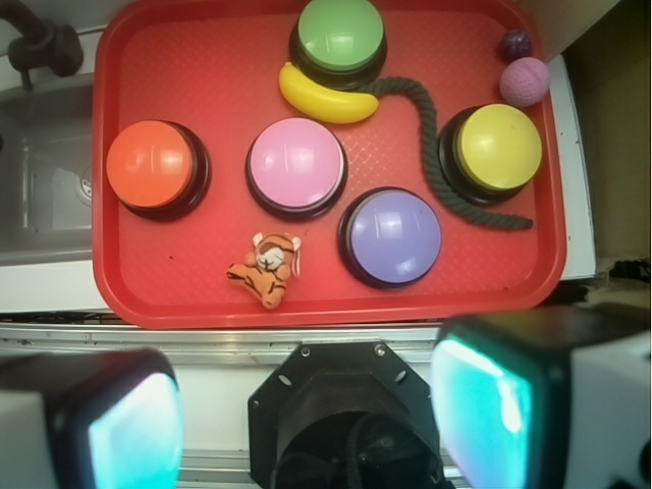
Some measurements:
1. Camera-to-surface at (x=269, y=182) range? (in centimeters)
26.1
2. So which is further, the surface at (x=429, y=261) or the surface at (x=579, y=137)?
surface at (x=579, y=137)
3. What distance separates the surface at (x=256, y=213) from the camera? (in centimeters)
28.9
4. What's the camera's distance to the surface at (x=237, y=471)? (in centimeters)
27.3
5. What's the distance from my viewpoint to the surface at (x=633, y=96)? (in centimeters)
26.3
